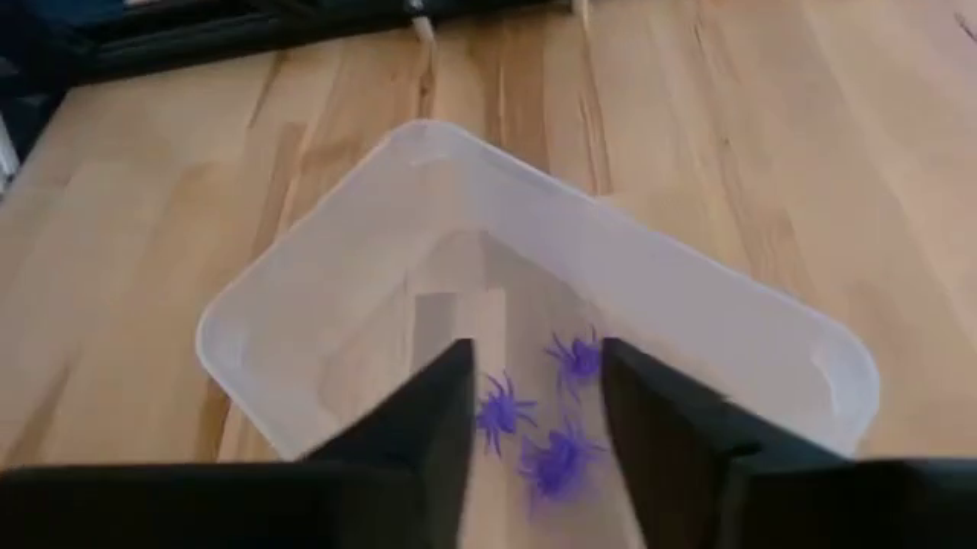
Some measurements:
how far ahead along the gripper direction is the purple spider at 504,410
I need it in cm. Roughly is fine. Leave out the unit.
8

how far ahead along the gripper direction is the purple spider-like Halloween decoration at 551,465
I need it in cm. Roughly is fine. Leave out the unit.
6

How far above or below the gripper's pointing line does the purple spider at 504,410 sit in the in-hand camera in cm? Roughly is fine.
down by 7

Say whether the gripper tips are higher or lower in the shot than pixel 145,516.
higher

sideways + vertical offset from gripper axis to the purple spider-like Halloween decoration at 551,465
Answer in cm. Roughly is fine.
right by 1, down by 8

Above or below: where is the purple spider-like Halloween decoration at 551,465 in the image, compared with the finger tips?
below

